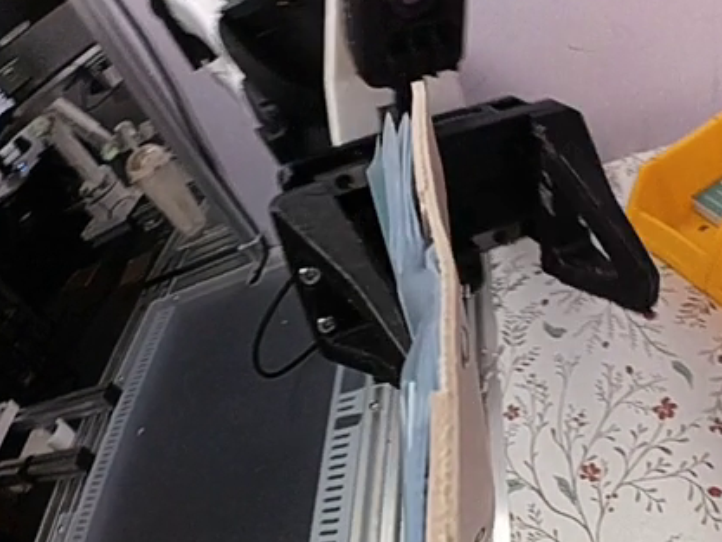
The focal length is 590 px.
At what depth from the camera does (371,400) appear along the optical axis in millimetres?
560

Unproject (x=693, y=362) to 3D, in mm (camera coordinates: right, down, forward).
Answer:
(264, 73, 415)

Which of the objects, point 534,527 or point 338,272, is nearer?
point 338,272

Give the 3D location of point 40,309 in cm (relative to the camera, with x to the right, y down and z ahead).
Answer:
(-197.4, 21.8, 326.8)

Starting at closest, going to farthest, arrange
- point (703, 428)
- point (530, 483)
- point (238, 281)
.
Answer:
point (703, 428)
point (530, 483)
point (238, 281)

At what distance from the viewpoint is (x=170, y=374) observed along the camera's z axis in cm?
76.9

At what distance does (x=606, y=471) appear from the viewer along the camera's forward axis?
39.0 cm

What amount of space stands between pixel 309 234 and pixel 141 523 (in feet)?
1.800

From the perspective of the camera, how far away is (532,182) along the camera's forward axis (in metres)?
0.215

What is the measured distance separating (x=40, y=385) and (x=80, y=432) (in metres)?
2.445

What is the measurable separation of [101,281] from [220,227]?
266.9 cm

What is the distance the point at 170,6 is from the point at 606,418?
1.597 ft

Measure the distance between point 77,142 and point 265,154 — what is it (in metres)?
0.705

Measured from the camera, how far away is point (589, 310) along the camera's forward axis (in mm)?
509

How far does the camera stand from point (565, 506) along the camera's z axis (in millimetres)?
387

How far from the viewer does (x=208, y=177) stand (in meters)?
0.787

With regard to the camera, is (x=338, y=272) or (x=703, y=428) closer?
(x=338, y=272)

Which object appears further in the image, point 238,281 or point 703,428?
point 238,281

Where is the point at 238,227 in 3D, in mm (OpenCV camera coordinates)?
(-178, -62, 840)

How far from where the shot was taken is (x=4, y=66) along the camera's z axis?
3.581 m

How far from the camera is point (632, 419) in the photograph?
1.339 feet

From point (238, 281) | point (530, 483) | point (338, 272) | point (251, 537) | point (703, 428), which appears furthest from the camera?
point (238, 281)

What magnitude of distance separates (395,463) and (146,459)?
345 mm
